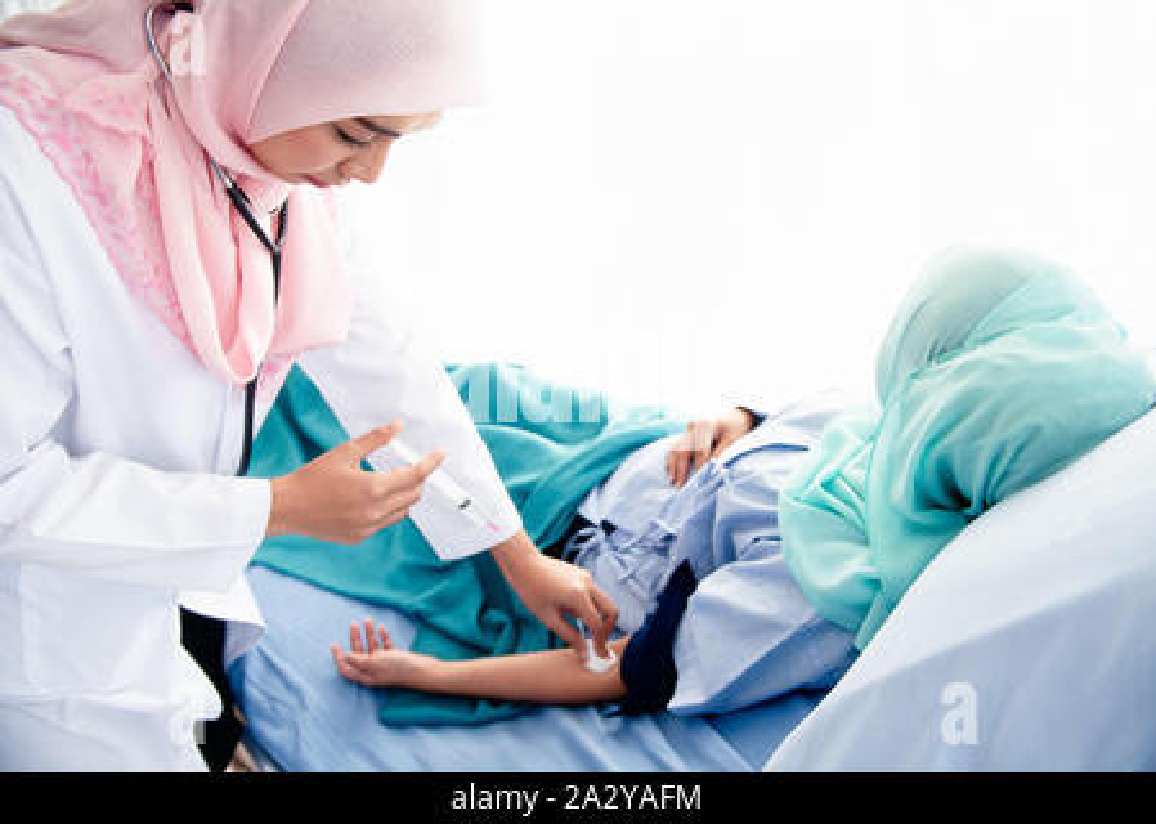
Whats the length of the syringe @ x=444, y=485
a. 0.4 feet
b. 0.6 feet
b
From where this photo was taken, how far away is the light blue shirt @ x=724, y=560?
a. 44.5 feet
b. 21.3 feet
c. 10.2 feet
d. 4.9 feet
d
